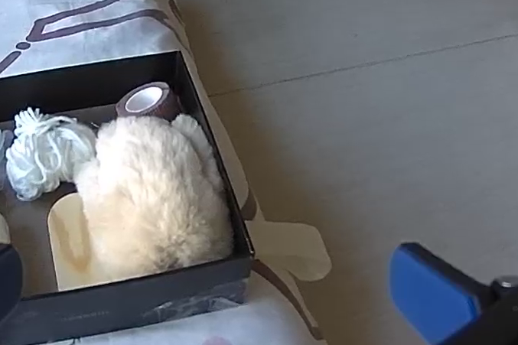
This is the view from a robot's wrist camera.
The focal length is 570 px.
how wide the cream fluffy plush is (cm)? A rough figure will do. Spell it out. nine centimetres
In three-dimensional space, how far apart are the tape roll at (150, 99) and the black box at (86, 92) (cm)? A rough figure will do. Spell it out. five centimetres
